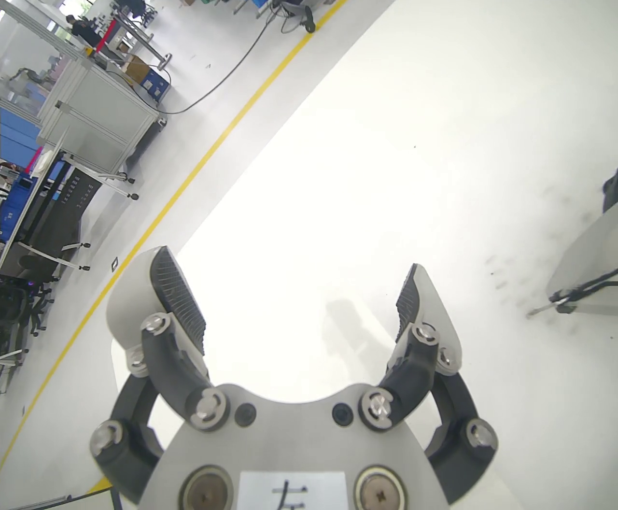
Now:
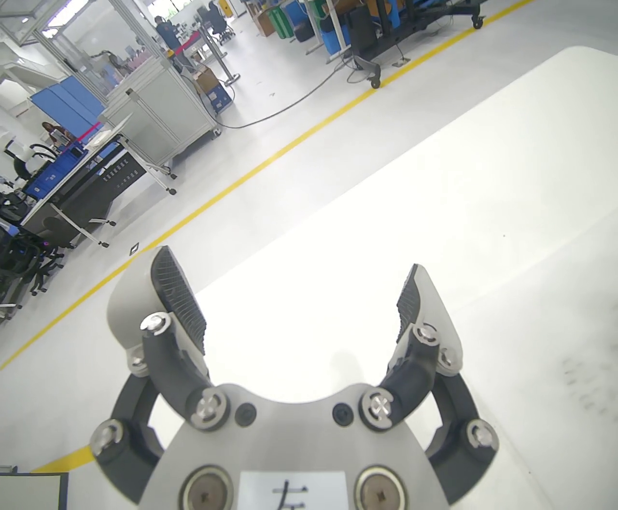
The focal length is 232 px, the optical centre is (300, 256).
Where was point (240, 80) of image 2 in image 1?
[172, 59]
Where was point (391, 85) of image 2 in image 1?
[326, 25]
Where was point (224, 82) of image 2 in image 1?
[156, 66]
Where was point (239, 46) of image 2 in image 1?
[164, 23]
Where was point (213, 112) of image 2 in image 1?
[153, 101]
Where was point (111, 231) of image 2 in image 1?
[88, 253]
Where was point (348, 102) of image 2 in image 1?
[287, 54]
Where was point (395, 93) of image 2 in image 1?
[332, 33]
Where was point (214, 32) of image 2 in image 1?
[134, 15]
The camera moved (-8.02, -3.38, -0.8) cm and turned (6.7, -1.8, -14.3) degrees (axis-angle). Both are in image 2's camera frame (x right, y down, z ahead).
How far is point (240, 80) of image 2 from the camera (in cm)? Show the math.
In image 1: (172, 59)
Lens distortion: too large to triangulate
Depth by eye ~ 357.6 cm
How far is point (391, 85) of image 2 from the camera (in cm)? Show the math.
In image 1: (326, 25)
Lens distortion: too large to triangulate
Depth by eye ~ 174.4 cm
